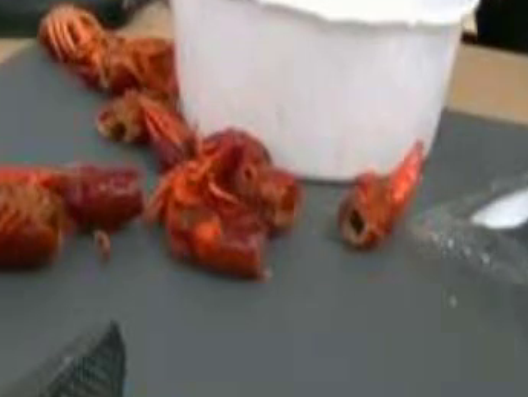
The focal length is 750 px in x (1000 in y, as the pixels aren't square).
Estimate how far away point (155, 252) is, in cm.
39.2
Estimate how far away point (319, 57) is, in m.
0.444
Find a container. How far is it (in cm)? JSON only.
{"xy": [319, 42], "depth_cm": 43.8}
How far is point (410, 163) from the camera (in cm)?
47.5
